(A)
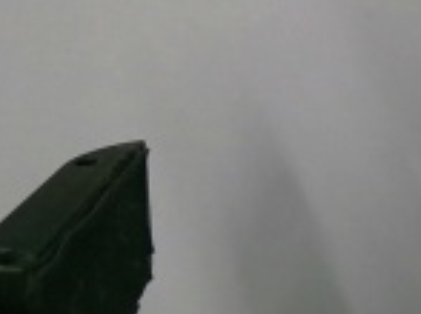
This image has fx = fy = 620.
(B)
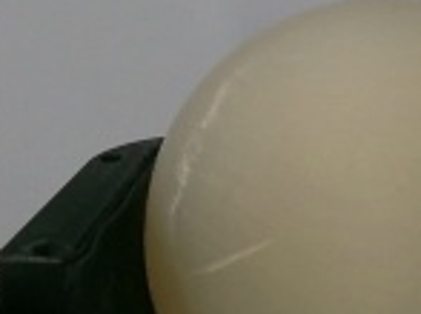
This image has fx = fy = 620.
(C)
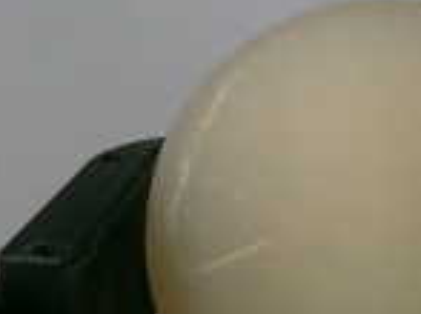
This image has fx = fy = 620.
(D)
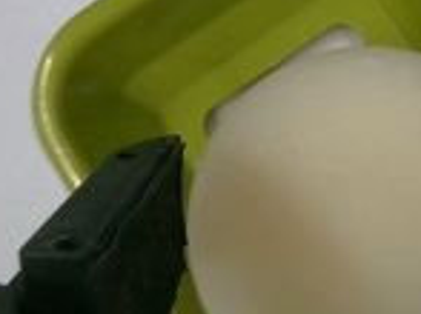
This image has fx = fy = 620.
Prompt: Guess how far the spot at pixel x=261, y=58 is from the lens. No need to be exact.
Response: ~14 centimeters.

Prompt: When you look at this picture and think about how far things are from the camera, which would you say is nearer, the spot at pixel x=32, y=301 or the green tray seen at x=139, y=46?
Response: The spot at pixel x=32, y=301.

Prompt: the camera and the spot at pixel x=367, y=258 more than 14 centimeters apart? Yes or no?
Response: No.

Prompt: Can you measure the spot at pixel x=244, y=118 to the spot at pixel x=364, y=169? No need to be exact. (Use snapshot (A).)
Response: ~3 centimeters.

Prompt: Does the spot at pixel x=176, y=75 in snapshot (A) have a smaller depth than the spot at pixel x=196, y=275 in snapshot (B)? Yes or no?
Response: No.

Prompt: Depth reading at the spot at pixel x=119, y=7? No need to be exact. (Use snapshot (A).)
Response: ~17 centimeters.

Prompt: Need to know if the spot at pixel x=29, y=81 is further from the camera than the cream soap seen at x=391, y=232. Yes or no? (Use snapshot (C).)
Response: Yes.

